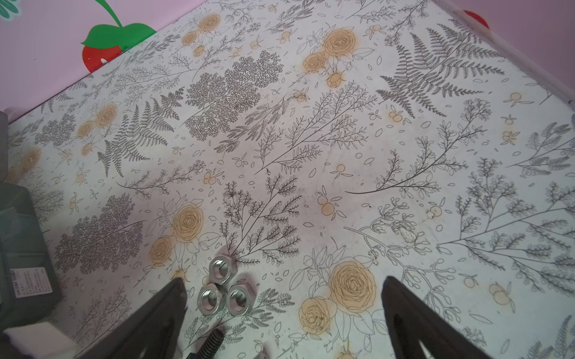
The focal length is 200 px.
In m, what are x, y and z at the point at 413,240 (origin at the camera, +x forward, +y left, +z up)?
(0.179, -0.115, -0.053)

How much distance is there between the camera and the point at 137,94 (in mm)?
322

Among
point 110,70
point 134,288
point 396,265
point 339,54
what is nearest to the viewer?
point 396,265

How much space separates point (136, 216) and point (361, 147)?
0.922 feet

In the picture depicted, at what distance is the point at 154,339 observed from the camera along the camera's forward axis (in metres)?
0.077

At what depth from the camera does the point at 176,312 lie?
8.9cm

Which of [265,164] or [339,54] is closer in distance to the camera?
[265,164]

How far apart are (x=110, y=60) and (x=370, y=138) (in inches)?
19.82

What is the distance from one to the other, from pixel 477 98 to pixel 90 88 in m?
0.563

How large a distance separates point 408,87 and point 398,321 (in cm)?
22.4

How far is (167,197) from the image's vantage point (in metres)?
0.250

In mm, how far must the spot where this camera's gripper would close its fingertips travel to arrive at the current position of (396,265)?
129

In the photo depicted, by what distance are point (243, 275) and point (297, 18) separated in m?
0.328

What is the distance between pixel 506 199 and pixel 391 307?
0.171m

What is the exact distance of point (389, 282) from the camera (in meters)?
0.091

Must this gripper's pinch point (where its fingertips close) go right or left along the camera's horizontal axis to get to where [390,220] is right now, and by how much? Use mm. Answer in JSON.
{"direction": "right", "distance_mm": 98}

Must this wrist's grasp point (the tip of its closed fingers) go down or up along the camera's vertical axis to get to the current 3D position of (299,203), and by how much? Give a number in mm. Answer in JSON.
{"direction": "up", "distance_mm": 24}

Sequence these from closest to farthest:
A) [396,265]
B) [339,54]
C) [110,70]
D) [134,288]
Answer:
[396,265], [134,288], [339,54], [110,70]

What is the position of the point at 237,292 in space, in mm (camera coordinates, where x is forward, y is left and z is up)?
(193, 44, -104)

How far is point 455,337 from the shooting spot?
0.201 feet

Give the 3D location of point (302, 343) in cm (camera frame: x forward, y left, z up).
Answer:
(17.4, -1.6, -13.5)

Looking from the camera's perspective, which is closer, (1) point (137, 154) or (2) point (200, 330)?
(2) point (200, 330)

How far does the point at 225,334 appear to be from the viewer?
190 mm

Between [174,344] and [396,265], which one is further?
[396,265]

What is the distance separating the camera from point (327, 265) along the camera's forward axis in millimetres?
188

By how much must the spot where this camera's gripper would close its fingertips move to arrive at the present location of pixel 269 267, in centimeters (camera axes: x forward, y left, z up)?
(10.3, 1.4, -3.4)

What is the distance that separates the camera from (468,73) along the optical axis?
0.214 meters
